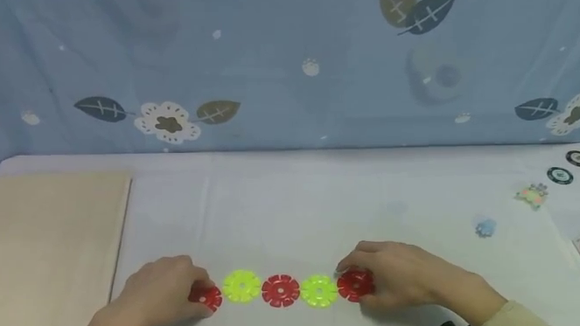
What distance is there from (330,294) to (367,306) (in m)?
0.053

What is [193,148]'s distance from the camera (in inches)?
26.16

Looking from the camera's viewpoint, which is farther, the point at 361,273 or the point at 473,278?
the point at 361,273

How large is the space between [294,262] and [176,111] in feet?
0.951

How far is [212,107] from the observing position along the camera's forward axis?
23.39 inches

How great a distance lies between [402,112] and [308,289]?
0.312m

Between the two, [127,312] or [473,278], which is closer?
[127,312]

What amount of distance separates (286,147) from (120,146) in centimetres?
26.4

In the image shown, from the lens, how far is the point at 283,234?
0.559m

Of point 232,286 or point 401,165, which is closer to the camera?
point 232,286

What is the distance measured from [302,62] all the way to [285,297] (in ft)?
1.073

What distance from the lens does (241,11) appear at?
48.9 centimetres

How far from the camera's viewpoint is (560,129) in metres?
0.653

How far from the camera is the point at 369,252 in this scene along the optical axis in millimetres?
455

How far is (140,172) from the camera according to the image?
2.102 feet

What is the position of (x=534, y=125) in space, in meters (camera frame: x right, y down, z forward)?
(0.391, -0.065, 0.660)

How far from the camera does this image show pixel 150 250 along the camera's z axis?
539mm

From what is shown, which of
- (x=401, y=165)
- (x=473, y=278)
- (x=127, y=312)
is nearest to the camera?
(x=127, y=312)

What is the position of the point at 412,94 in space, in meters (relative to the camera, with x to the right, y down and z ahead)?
(0.167, -0.102, 0.574)

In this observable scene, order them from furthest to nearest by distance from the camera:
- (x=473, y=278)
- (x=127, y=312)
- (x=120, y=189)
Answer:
(x=120, y=189) > (x=473, y=278) > (x=127, y=312)

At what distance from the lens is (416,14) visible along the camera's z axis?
492mm

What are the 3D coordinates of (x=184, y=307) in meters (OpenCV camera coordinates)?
(-0.112, 0.169, 0.413)

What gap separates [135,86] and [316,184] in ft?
0.960
